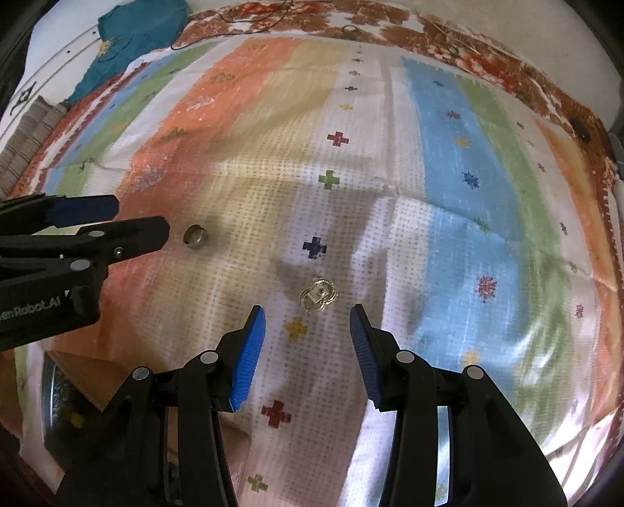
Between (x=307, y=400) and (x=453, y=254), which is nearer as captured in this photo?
(x=307, y=400)

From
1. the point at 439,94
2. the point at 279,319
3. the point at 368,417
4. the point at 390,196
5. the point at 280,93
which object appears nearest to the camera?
the point at 368,417

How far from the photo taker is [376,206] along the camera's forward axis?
173 millimetres

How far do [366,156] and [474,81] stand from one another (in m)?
0.425

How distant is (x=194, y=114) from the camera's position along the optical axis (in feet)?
0.771

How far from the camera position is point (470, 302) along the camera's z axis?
0.150 metres

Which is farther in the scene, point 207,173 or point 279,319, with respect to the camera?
point 207,173

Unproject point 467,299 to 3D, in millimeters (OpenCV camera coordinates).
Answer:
(117, 33, 151)

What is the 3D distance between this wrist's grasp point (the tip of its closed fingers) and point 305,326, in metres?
0.021

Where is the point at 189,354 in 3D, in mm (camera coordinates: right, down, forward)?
(-83, 68, 139)

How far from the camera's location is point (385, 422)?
118 mm

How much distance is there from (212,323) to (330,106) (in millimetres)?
243

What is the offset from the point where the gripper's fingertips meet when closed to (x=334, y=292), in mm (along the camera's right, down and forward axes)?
(14, -12, 26)

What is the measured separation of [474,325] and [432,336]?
1.55 inches

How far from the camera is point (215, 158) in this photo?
201 millimetres

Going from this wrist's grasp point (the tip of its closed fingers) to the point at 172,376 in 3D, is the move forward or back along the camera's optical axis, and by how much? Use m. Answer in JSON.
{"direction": "back", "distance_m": 0.061}

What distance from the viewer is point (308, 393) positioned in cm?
12.9

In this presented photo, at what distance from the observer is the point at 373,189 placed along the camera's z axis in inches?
7.06

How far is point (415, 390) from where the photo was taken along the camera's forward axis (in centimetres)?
6.0

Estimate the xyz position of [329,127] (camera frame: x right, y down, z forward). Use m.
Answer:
(0.018, -0.125, 0.213)

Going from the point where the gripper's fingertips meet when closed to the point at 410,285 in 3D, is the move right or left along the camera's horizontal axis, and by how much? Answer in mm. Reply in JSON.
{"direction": "right", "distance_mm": 67}

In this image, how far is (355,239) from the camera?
16.6cm

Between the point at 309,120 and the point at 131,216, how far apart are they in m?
0.202

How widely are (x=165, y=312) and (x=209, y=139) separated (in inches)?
6.91

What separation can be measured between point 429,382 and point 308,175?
6.61 inches

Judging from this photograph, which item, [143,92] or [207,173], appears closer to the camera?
[207,173]

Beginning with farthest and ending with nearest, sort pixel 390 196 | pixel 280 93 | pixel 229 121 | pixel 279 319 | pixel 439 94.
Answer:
1. pixel 439 94
2. pixel 280 93
3. pixel 229 121
4. pixel 390 196
5. pixel 279 319
